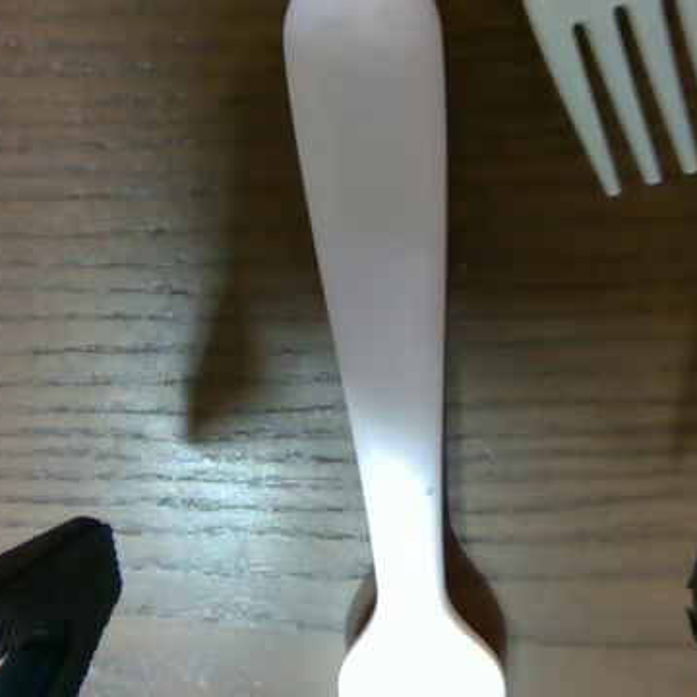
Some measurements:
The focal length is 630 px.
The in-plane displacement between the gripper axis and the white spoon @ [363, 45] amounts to 1 cm left and 7 cm up.
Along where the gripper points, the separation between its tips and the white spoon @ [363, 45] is 3 cm.
